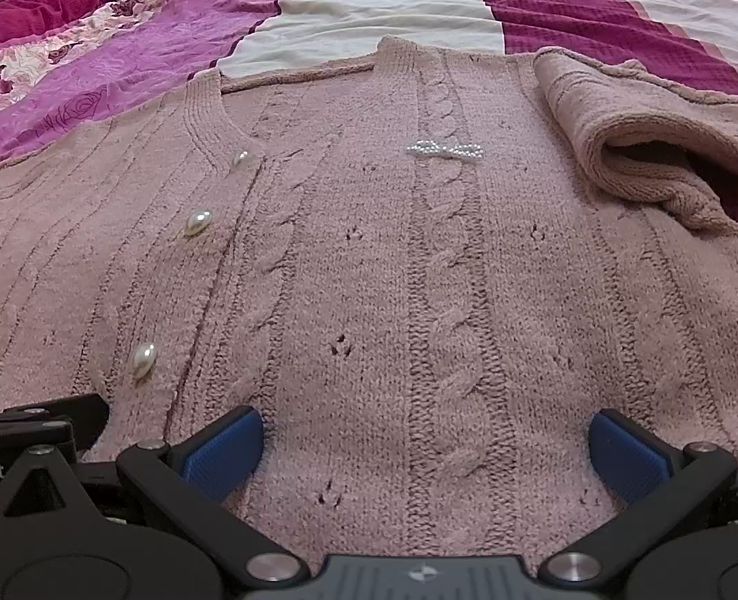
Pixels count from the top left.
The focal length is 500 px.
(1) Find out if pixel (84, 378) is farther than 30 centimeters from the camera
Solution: No.
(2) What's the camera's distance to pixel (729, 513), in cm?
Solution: 6.5
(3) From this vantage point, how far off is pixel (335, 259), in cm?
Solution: 17.7
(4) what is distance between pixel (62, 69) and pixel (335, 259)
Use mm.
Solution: 795
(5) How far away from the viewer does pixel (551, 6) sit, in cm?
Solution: 45.9
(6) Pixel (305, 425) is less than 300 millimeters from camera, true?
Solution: Yes.
